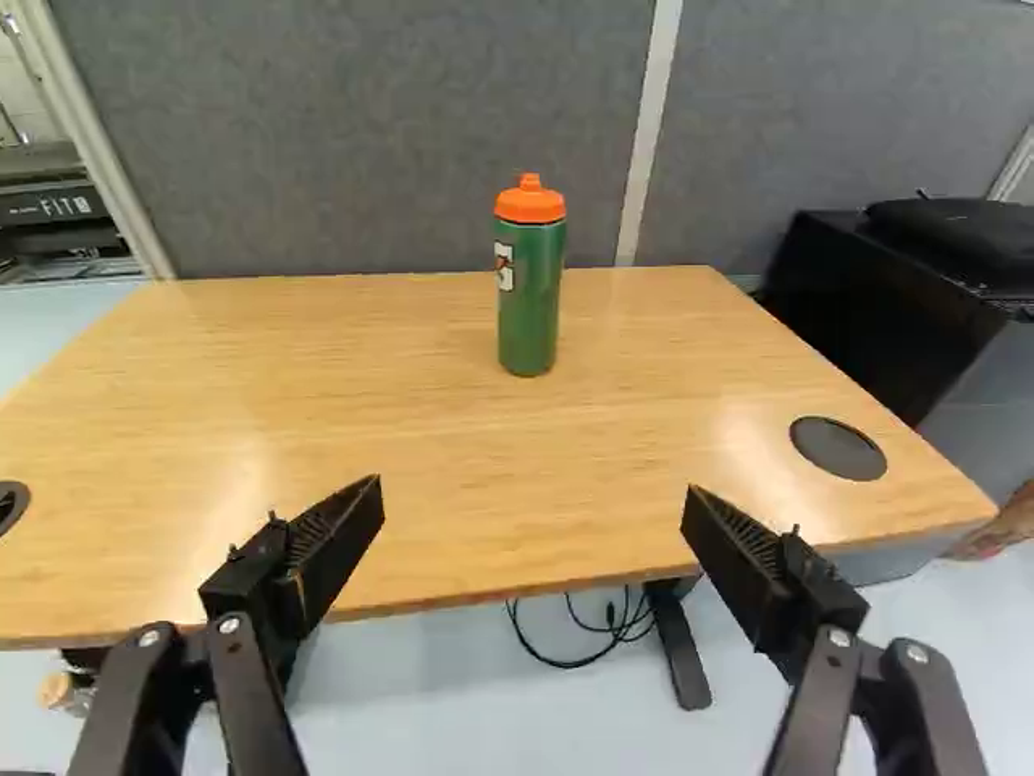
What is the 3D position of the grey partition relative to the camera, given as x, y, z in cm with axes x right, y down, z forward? (-20.4, -42.8, 60.1)
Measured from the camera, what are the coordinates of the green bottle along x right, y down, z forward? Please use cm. (-0.1, -10.4, 42.1)
